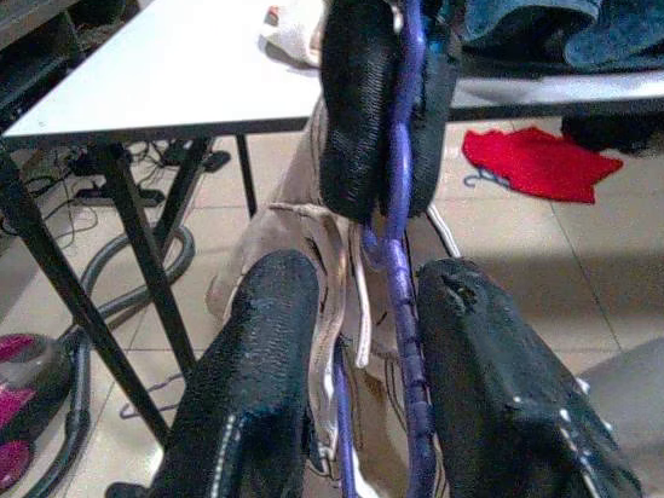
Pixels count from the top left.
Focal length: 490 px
Q1. How far does the camera sit from the point at (3, 423)?
A1. 35 in

Q2. ok so the point at (250, 388) and the point at (74, 88), which one is further away from the camera in this shot
A2. the point at (74, 88)

Q3. Please identify which of the point at (39, 375) and the point at (400, 86) is nearest the camera.
A3. the point at (400, 86)

Q4. Give me the depth of the point at (648, 413).
A4. 14 in

Q5. Give me the direct distance from the point at (3, 423) to the point at (400, 86).
A5. 41 in

Q6. What's the 3D distance the point at (74, 88) to the point at (648, 413)?
A6. 24 in

Q7. is the point at (506, 427) further away than 4 in from cam
(Y/N)
A7. N

Q8. Next, the distance between the point at (39, 375) and the point at (506, 427).
A8. 43 in

